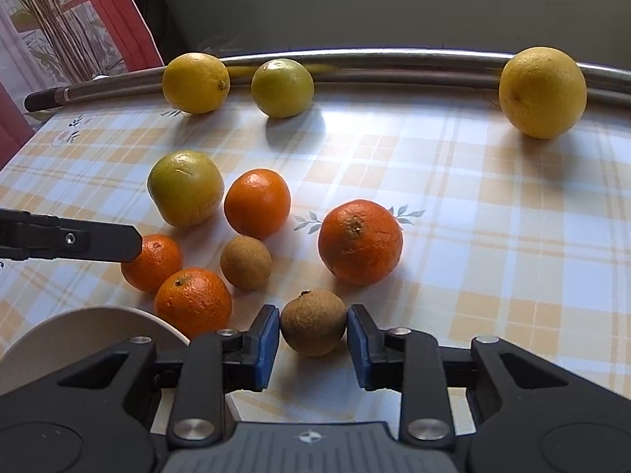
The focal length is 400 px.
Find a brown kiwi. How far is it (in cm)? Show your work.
Location: (314, 318)
Edge pixels: (313, 290), (313, 356)
Size in the image = 356 - 290 = 66 px
Actual size ≈ 2.4 cm
Depth = focal length * actual size / size in the image = 400 * 2.4 / 66 = 14.5 cm
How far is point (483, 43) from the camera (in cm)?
113.8
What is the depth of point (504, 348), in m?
0.081
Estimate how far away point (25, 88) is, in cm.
68.5
